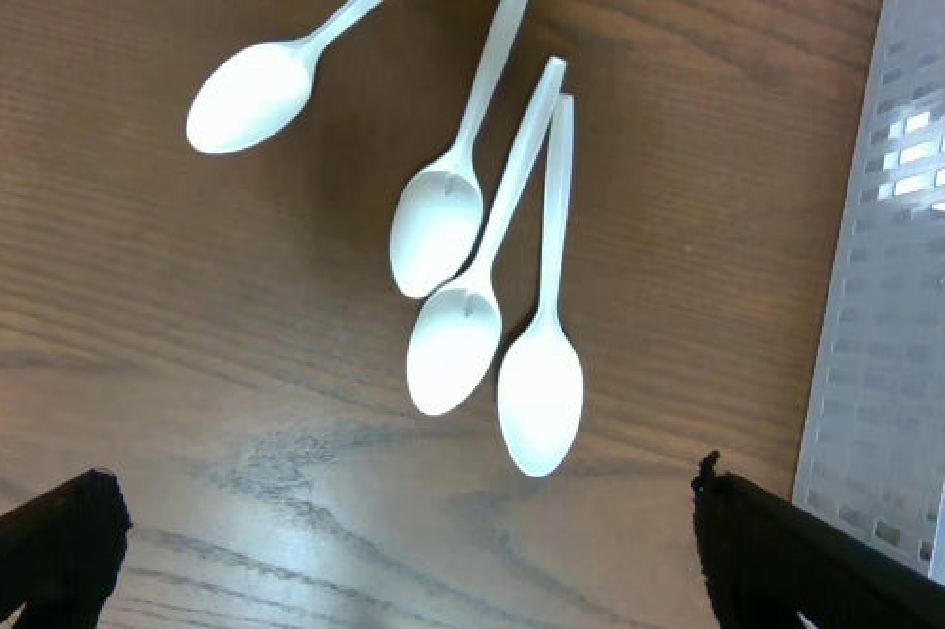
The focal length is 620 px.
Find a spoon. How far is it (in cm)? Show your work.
Location: (457, 332)
Edge pixels: (429, 414), (545, 68)
Apparent span = √((545 - 429)² + (414 - 68)²) = 365 px
True span ≈ 16.5 cm
Distance from the camera = focal length · true span / apparent span = 620 · 16.5 / 365 = 28.0 cm
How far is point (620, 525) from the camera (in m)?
0.279
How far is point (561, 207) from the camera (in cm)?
27.9
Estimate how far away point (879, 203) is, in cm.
26.4
